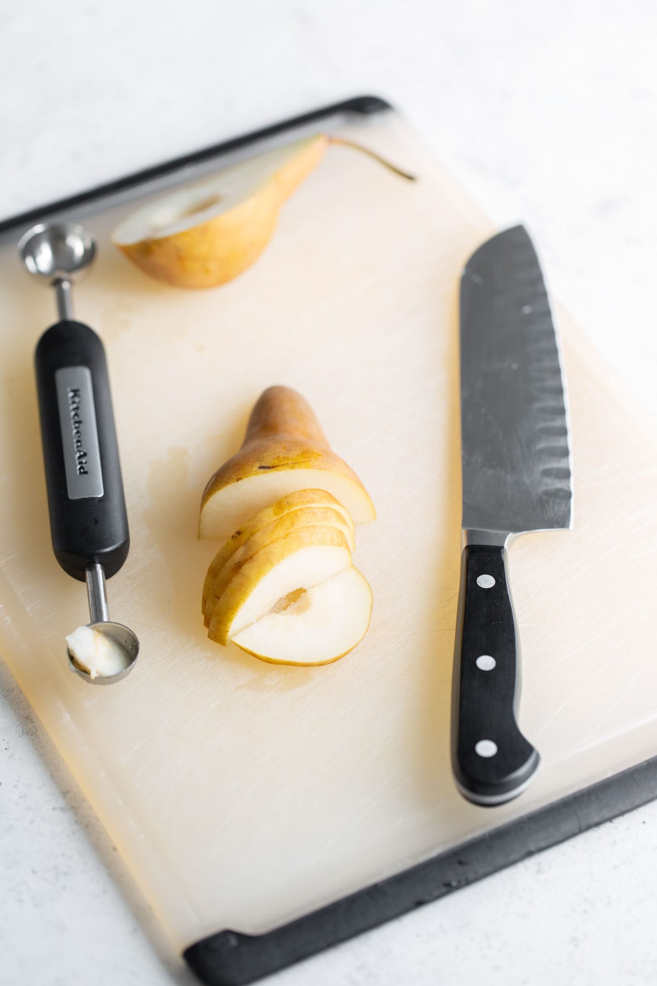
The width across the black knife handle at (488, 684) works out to 25 mm.
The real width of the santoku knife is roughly 48 mm.
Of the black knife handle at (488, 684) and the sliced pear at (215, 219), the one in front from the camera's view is the black knife handle.
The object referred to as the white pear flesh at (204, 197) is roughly 112 mm long.
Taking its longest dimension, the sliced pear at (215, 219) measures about 111 mm.
